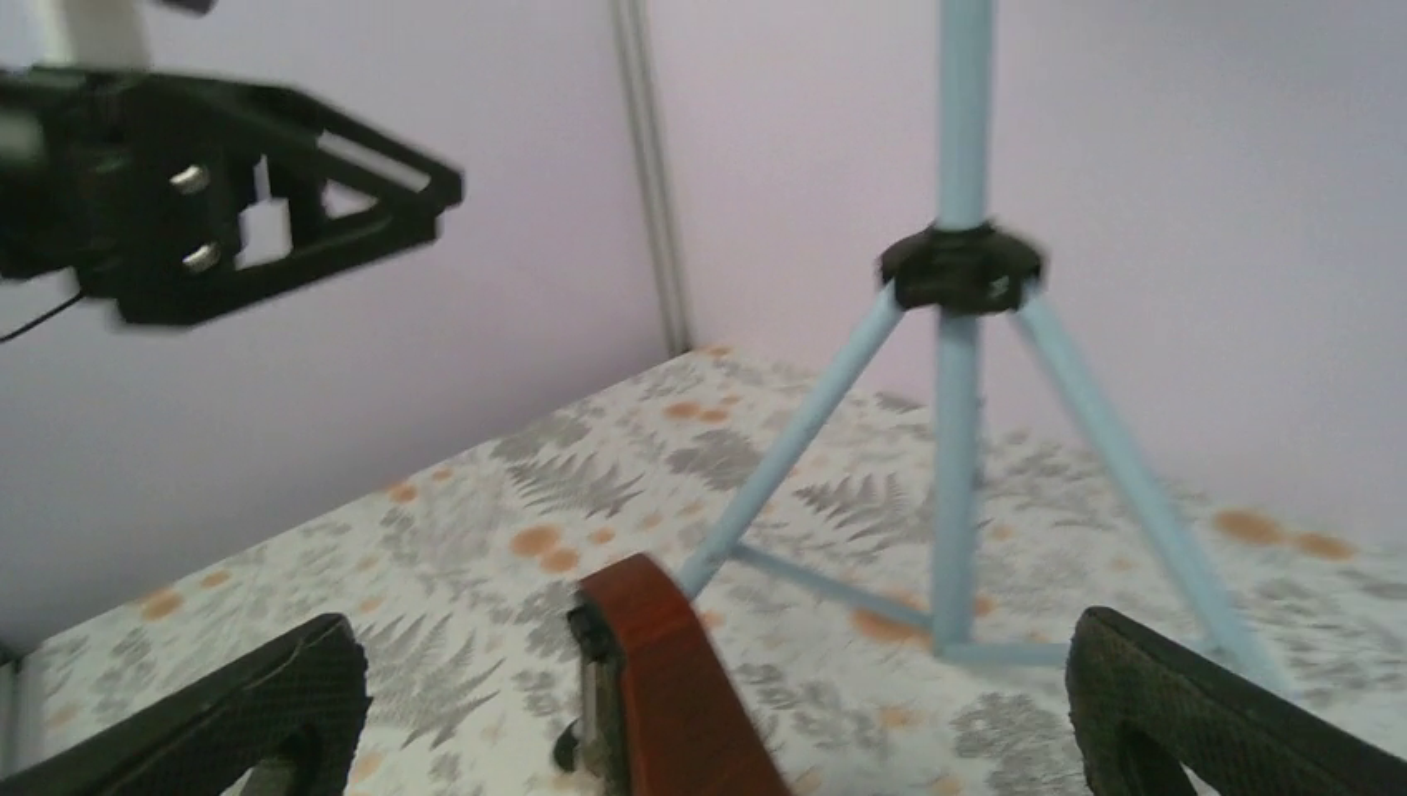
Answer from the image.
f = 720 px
From the image, the width of the tripod hub is estimated at 1.3 inches.
In real life, the tripod hub is about 2.4 inches long.
In this image, the depth of the tripod hub is roughly 10.6 inches.
